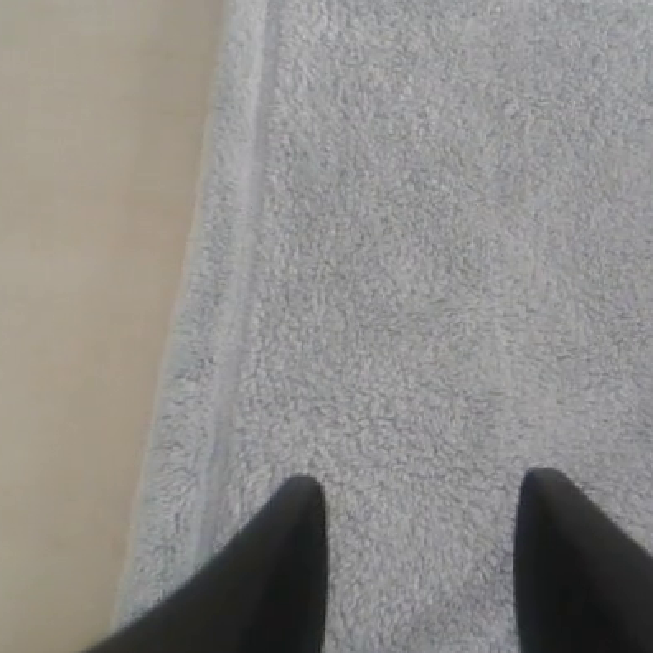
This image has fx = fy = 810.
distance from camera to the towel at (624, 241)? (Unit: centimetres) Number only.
25.7
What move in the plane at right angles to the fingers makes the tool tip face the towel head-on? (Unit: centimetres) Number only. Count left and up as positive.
[-6.3, 1.5]
